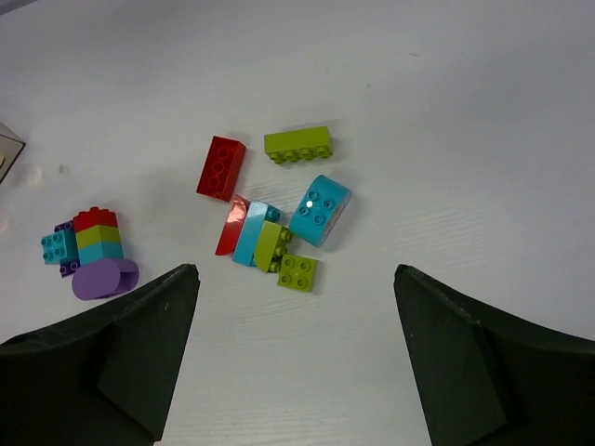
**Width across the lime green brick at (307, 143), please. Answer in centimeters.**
about 2.9 cm

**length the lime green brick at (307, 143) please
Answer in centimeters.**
about 6.4 cm

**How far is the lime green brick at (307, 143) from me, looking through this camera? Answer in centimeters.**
about 34.8 cm

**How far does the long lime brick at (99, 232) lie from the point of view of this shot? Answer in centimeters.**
about 39.5 cm

